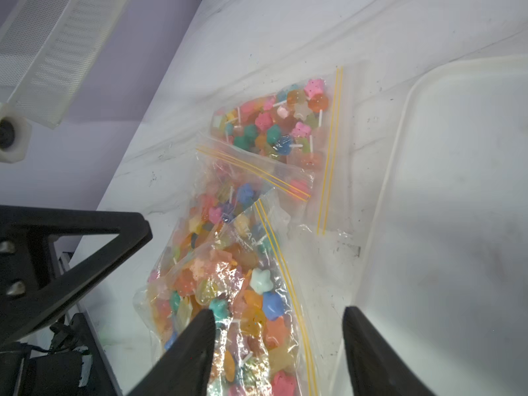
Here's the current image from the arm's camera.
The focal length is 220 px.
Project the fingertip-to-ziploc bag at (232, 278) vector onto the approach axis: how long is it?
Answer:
10.0 centimetres
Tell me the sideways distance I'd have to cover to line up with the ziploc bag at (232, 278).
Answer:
left 4.4 centimetres
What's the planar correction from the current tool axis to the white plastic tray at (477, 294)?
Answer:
right 12.9 centimetres and down 3.0 centimetres
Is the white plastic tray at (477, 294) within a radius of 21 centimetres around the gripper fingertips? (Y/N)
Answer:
Y
